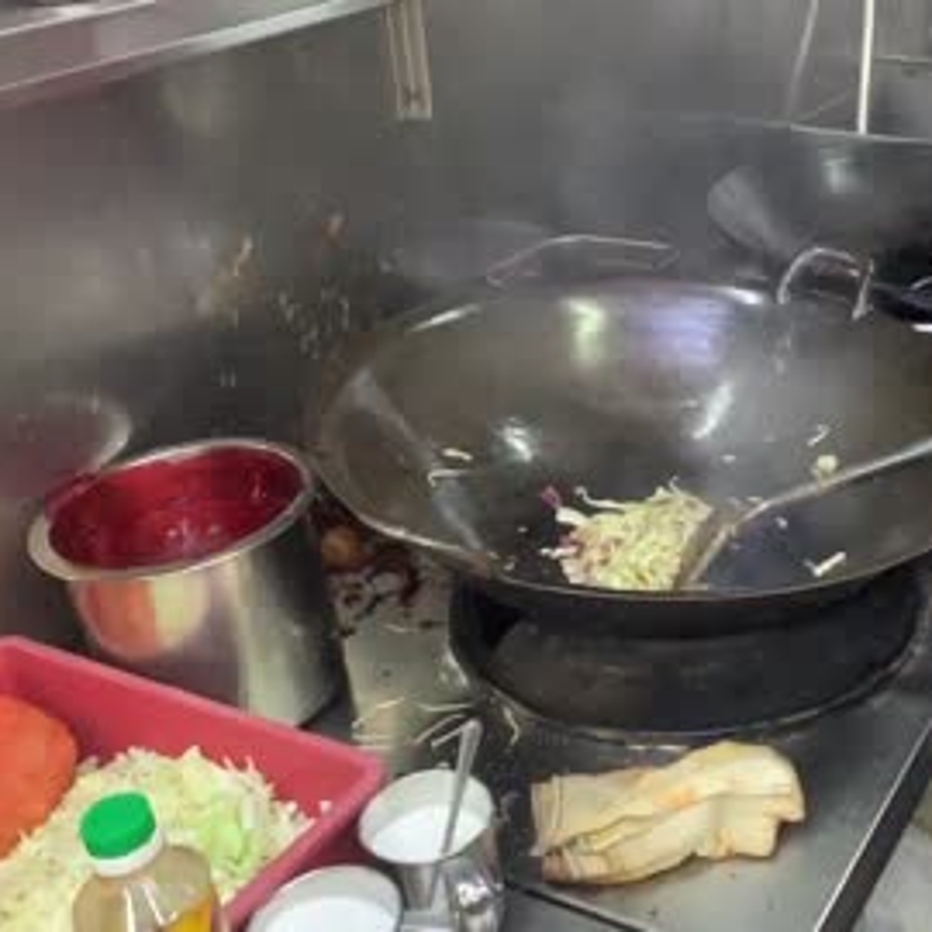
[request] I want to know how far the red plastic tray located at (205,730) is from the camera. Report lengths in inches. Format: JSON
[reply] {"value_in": 63.1}
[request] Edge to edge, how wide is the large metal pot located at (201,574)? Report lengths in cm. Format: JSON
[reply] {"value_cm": 23.5}
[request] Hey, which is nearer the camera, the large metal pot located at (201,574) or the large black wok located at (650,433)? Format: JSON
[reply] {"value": "large metal pot"}
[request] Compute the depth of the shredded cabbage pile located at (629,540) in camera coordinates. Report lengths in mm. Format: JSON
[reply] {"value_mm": 1829}
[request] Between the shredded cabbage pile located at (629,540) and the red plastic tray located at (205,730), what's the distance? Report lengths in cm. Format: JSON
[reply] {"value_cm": 43.5}
